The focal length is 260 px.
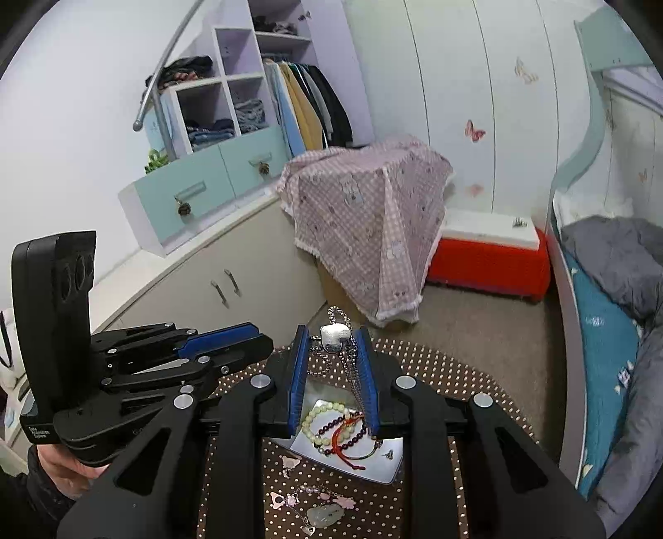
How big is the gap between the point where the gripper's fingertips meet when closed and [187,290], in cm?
77.9

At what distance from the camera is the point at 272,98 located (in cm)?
99.3

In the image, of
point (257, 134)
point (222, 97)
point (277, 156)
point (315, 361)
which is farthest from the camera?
point (277, 156)

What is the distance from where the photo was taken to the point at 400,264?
90.7 cm

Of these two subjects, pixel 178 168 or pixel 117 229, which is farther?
pixel 117 229

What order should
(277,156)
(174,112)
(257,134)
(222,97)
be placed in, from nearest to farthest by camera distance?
(174,112) < (222,97) < (257,134) < (277,156)

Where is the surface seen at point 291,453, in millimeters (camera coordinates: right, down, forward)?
(-49, 227, 257)

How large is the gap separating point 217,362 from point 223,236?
2.620 ft

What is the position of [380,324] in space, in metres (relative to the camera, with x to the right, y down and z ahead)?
(0.243, 0.260, 1.216)

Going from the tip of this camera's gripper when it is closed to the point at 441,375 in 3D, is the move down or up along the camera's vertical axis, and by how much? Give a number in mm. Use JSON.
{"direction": "down", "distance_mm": 110}

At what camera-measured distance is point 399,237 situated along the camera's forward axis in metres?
0.876

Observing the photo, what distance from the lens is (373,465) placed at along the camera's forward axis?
9.18 inches

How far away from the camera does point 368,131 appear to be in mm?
1346

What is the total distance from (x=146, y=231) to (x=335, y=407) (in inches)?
35.80

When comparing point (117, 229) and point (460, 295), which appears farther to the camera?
point (460, 295)

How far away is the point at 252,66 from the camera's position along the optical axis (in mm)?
892

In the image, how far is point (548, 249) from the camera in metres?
1.031

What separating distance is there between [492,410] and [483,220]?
1476 millimetres

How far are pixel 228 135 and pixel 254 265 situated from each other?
0.551 metres

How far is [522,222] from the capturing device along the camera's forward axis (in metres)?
1.123

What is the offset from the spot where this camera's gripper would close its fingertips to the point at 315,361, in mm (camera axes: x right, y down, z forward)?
(-24, 107, 259)

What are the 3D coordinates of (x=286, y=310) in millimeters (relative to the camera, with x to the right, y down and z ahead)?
(-205, 188, 1193)

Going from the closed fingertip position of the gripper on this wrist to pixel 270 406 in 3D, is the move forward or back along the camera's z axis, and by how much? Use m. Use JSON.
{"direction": "back", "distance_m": 0.061}

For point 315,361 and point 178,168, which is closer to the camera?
point 315,361

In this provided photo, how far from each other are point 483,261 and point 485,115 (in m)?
0.797

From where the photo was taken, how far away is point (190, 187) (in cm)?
78.6

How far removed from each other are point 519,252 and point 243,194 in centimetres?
131.7
